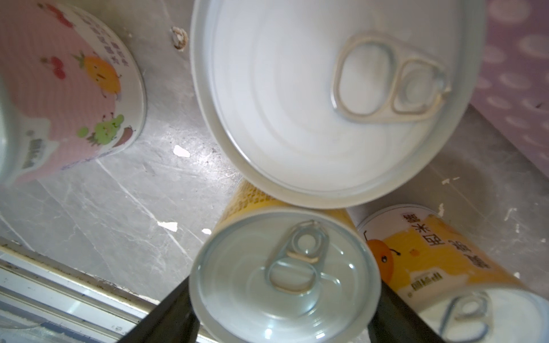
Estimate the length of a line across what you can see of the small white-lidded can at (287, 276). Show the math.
Real size ~ 7.3 cm
Edges: (200, 252), (377, 302)
Size in pixels = sqrt((377 - 200)**2 + (302 - 252)**2) = 184 px
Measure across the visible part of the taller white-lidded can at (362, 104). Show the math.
Real size ~ 7.6 cm
Edges: (199, 104), (466, 104)
Size in pixels = 466 - 199 = 267 px
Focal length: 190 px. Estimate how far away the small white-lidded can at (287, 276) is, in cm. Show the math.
Distance from the camera = focal length * real size / size in pixels = 190 * 7.3 / 184 = 7.5 cm
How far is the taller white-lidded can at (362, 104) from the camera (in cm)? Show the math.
Distance from the camera = focal length * real size / size in pixels = 190 * 7.6 / 267 = 5.4 cm
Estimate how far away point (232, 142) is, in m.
0.060
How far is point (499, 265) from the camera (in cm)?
8.9
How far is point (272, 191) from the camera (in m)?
0.065
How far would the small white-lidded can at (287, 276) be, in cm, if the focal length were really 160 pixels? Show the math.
Distance from the camera = focal length * real size / size in pixels = 160 * 7.3 / 184 = 6.3 cm
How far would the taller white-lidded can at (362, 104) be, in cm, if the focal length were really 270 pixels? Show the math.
Distance from the camera = focal length * real size / size in pixels = 270 * 7.6 / 267 = 7.7 cm
